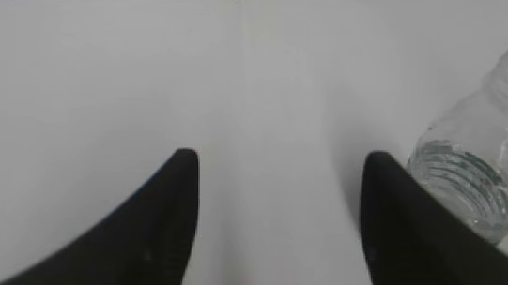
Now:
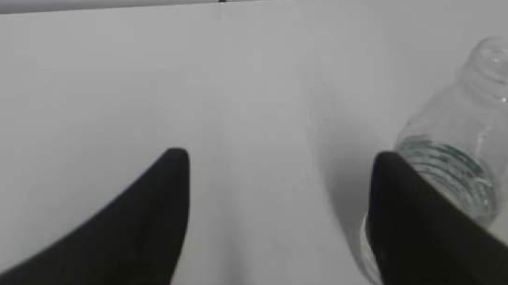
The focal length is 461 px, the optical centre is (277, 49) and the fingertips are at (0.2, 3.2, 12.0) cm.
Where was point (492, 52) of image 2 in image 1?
out of view
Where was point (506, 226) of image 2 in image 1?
out of view
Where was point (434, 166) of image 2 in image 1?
[452, 172]
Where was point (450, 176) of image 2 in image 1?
[468, 183]
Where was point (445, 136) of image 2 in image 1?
[467, 143]
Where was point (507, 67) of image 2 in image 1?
out of view
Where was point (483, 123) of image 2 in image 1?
[506, 132]
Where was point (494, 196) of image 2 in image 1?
out of view
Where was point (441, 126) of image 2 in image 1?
[464, 132]
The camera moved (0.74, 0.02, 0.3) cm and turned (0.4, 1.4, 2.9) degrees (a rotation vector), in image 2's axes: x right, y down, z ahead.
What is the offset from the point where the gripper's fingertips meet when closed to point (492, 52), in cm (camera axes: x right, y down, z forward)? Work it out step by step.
Same point in image 1: out of view, so can't triangulate
Estimated depth ≈ 19.8 cm
Right of the camera = (x - centre x) * depth / focal length = (492 - 277) * 19.8 / 461 = 9.2 cm
Down from the camera = (y - centre y) * depth / focal length = (52 - 49) * 19.8 / 461 = 0.1 cm
Offset = (right, down, depth) - fingertips = (9.2, 0.1, 19.8) - (0.2, 3.2, 12.0) = (9.0, -3.1, 7.8) cm
Between the fingers? no
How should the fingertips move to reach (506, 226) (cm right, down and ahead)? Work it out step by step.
Same point in image 1: out of view, so can't triangulate
Estimated depth ≈ 32.0 cm
Right of the camera ≈ 15.7 cm
Down from the camera ≈ 12.2 cm
Offset = (right, down, depth) - fingertips = (15.7, 12.2, 32.0) - (0.2, 3.2, 12.0) = (15.5, 9.0, 20.0) cm
Between the fingers? no
